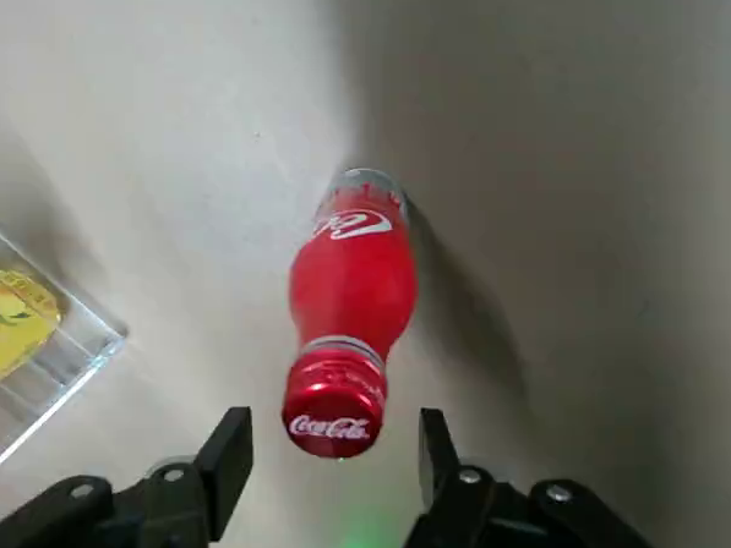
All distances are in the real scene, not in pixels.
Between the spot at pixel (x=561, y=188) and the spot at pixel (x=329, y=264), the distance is 17.8 cm.
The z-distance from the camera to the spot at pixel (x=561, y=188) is 27.9 cm.
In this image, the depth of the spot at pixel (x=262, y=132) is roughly 27.5 cm.
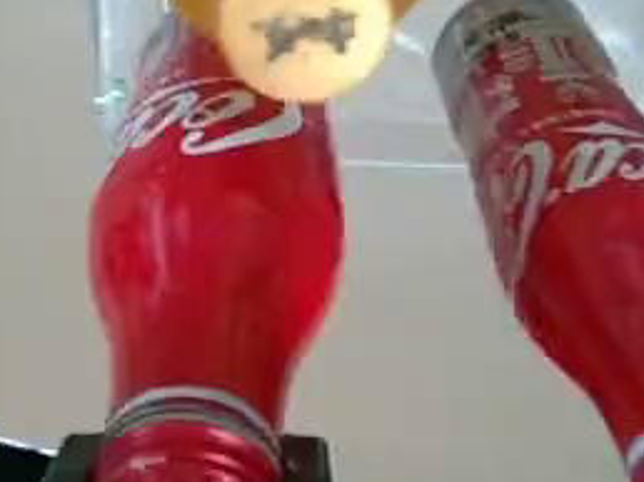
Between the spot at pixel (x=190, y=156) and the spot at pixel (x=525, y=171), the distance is 10.9 cm.
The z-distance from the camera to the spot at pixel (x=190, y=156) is 16.5 cm.
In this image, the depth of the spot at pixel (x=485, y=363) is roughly 65.6 cm.
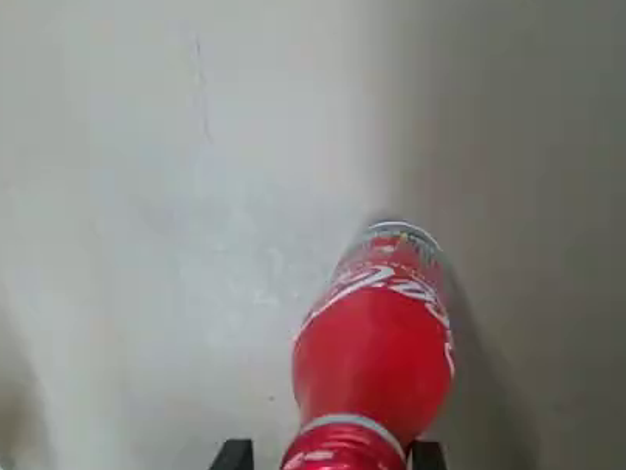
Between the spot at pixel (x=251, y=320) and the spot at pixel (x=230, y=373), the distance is 3.4 cm.
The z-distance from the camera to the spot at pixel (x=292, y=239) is 30.2 cm.
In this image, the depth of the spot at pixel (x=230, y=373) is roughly 32.6 cm.
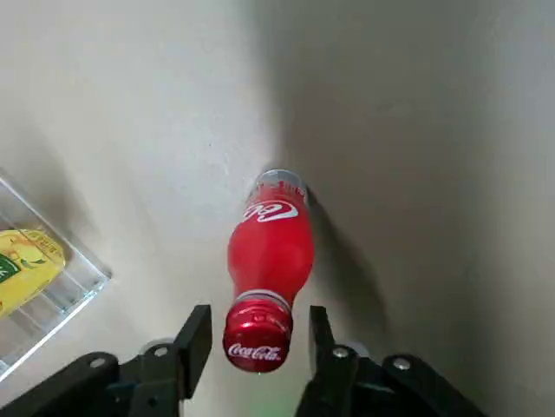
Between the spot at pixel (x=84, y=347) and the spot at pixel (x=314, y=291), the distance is 27.7 cm.
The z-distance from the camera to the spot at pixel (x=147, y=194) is 31.2 cm.
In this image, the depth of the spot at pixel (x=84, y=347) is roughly 38.8 cm.
